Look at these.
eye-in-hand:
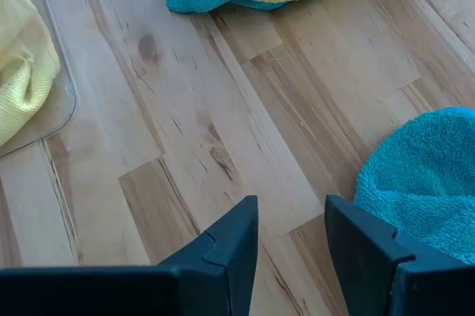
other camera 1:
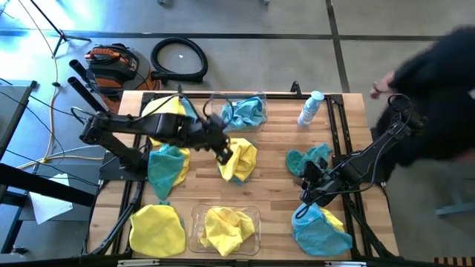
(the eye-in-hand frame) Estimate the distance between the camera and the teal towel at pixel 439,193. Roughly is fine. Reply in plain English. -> It's 8in away.
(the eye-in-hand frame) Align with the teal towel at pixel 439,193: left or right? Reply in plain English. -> Right, no doubt.
